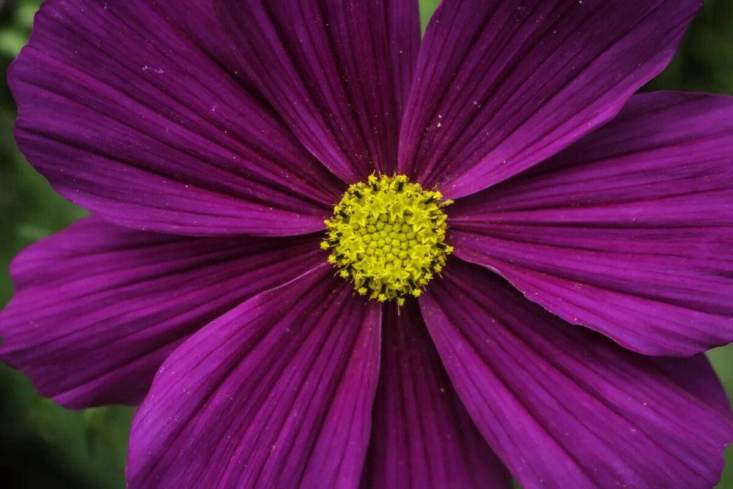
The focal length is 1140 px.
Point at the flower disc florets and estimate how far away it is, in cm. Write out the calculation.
Position in the image: (388, 238)
Opposite edges: (380, 301), (396, 176)
Span in the image = sqrt((396 - 380)^2 + (301 - 176)^2) = 126 px
Physical span: about 1.3 cm
Depth = focal length * physical span / span in the image = 1140 * 1.3 / 126 = 11.8 cm
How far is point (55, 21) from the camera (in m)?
0.108
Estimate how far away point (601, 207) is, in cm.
11.4
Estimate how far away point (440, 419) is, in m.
0.119
